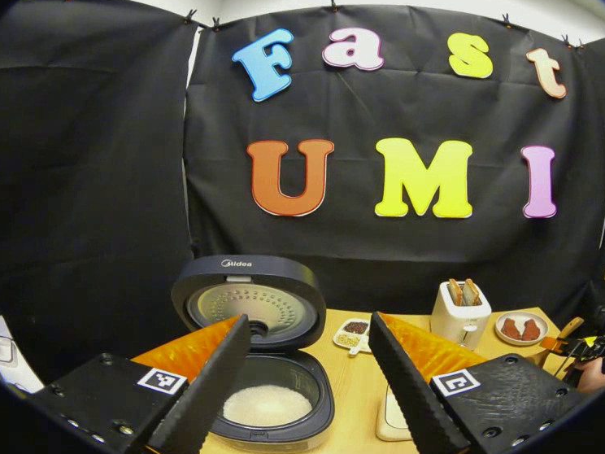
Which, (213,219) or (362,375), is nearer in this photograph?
(362,375)

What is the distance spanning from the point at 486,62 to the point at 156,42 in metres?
1.248

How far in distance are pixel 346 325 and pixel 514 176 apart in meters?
0.758

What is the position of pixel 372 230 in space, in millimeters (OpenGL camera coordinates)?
(227, -16, -827)

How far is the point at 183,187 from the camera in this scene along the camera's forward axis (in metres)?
0.906

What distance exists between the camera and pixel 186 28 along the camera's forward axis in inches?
27.43

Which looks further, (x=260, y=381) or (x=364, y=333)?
(x=364, y=333)

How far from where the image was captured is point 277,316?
36.6cm

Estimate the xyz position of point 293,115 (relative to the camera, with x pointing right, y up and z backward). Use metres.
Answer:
(-0.037, 0.435, -0.817)

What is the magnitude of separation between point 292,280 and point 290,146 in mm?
668

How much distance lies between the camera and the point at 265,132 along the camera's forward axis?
851 mm

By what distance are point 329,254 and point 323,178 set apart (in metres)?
0.289

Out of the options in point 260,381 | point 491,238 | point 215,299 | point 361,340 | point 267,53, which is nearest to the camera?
point 215,299

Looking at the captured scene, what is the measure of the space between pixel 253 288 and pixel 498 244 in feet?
2.596

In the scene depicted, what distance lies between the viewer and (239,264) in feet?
0.957

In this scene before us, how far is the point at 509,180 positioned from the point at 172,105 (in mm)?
1233

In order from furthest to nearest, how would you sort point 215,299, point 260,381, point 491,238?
1. point 491,238
2. point 260,381
3. point 215,299

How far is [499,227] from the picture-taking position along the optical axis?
2.191ft

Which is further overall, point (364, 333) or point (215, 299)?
point (364, 333)

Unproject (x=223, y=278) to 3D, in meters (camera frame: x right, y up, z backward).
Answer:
(-0.093, -0.069, -0.288)

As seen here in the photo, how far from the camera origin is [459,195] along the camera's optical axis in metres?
0.725

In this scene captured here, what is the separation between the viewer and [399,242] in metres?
0.808

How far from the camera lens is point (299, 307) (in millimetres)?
347
